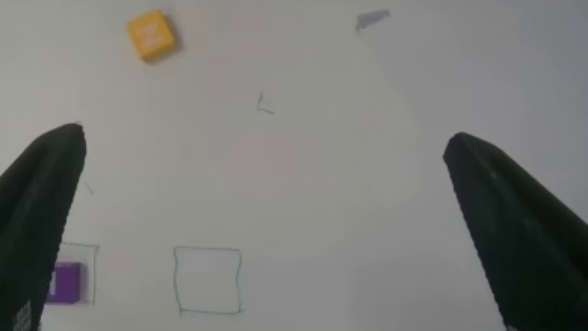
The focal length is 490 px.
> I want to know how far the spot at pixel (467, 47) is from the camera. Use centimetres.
39.1
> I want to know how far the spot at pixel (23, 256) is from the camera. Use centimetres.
8.7
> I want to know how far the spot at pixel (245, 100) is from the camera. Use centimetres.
37.5
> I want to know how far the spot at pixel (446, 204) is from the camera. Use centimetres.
37.9
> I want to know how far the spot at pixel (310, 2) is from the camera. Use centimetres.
38.6
